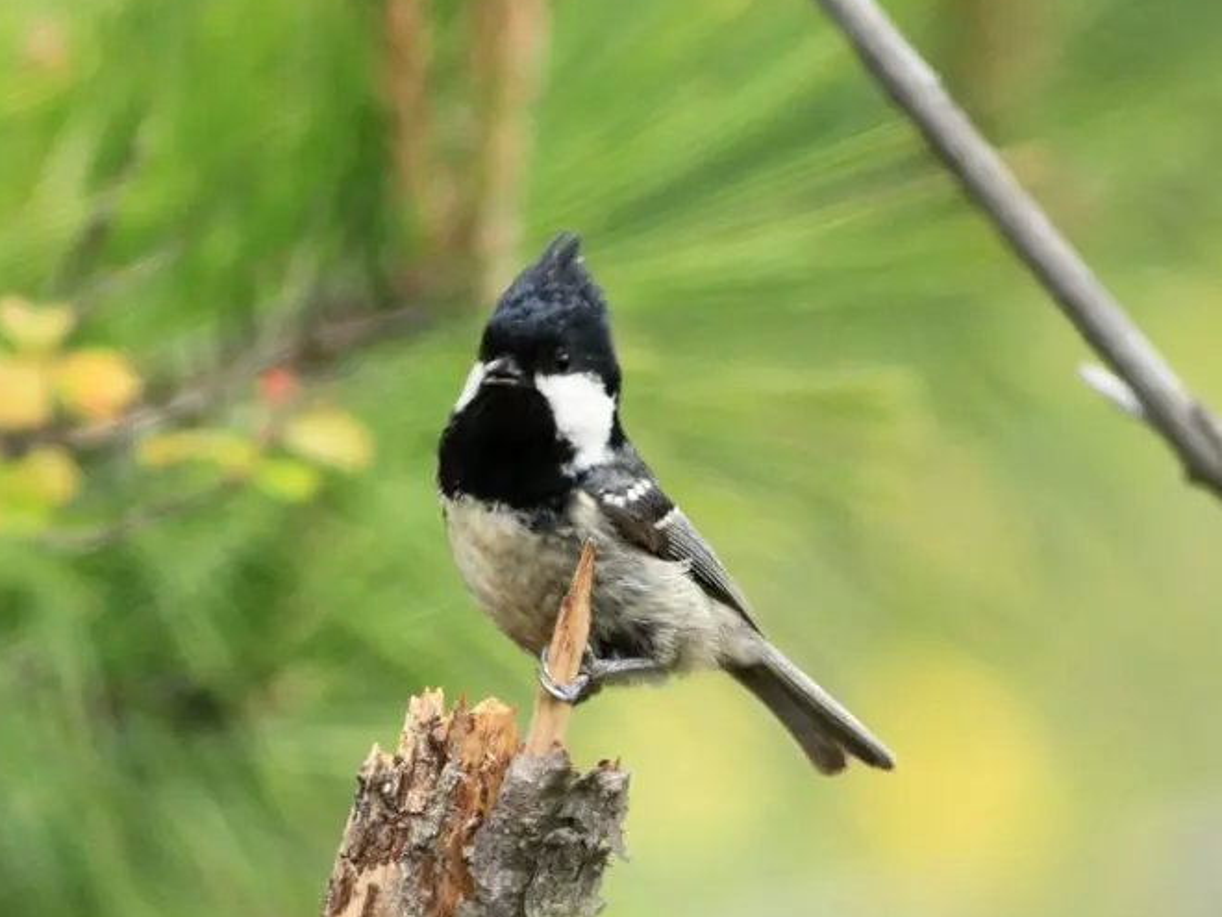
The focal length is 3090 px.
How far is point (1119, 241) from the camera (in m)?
0.619
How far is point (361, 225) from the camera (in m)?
0.566
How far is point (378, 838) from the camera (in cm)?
43.1
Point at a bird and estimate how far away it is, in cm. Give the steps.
Location: (608, 497)
Edges: (478, 345), (819, 771)
Size in pixels = sqrt((819 - 478)^2 + (771 - 345)^2) = 546 px
Real size ≈ 9.6 cm
Distance from the camera = focal length * real size / size in pixels = 3090 * 9.6 / 546 = 54.3 cm
